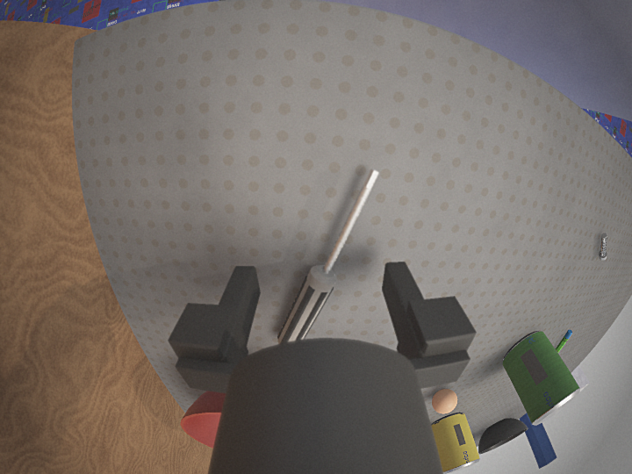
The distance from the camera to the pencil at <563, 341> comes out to 258mm.
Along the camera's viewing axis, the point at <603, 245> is 164mm out.
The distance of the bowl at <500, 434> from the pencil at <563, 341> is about 395mm.
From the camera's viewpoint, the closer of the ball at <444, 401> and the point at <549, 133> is the point at <549, 133>.
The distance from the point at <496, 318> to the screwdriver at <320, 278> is 200mm.
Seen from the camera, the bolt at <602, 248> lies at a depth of 167mm.
